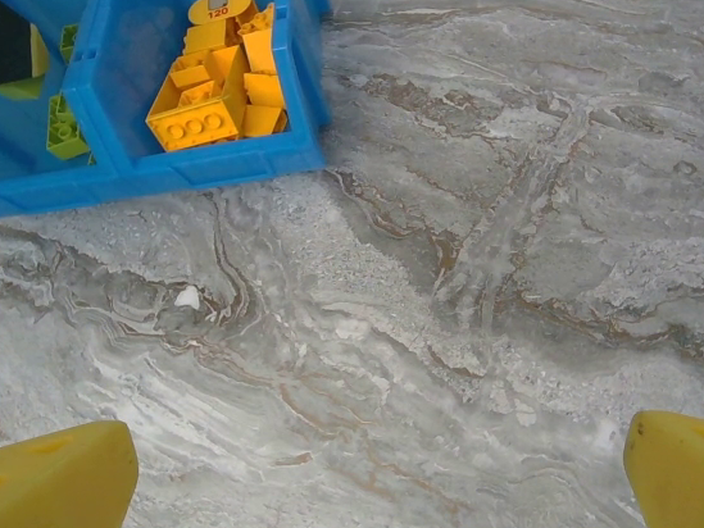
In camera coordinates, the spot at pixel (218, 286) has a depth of 390mm.
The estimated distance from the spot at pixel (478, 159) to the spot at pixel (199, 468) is 297mm.
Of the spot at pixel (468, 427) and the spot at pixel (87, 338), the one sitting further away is the spot at pixel (87, 338).
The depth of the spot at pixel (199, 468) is 339mm.
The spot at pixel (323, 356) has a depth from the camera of 349mm.
